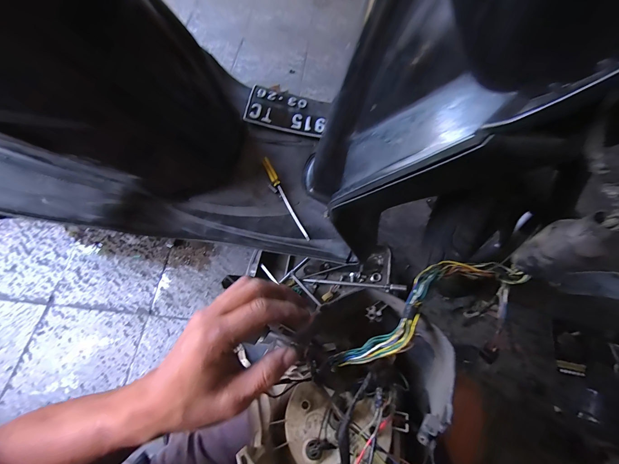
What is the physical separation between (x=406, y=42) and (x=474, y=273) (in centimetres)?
24.8

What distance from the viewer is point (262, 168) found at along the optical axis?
0.520m

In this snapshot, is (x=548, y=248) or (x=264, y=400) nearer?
(x=548, y=248)

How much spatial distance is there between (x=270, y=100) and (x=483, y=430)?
0.819 metres

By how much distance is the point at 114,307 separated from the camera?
0.717m

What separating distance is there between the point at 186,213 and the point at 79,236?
60.2 centimetres

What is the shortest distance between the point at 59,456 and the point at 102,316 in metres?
0.583

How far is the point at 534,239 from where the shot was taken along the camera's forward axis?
267 millimetres

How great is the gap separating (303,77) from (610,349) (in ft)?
3.786

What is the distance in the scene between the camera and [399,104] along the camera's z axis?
0.286 m

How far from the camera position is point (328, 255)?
0.491m

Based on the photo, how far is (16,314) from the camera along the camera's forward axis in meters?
0.726

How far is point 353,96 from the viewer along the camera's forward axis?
33.1 cm

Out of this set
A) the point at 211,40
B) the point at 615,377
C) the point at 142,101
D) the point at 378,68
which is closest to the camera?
the point at 378,68

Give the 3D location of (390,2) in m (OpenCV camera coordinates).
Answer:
(0.074, -0.209, 0.252)

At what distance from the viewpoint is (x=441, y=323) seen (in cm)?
66.3

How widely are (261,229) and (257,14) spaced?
4.073ft

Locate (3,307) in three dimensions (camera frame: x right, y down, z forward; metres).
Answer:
(-0.817, 0.203, 0.737)

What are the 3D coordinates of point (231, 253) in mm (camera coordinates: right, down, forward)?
(-216, 59, 764)

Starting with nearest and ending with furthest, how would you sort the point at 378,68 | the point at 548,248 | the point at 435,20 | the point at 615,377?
the point at 435,20 → the point at 548,248 → the point at 378,68 → the point at 615,377

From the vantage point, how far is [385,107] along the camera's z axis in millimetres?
303

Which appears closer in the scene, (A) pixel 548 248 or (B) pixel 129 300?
(A) pixel 548 248

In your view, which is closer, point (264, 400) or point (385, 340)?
point (385, 340)
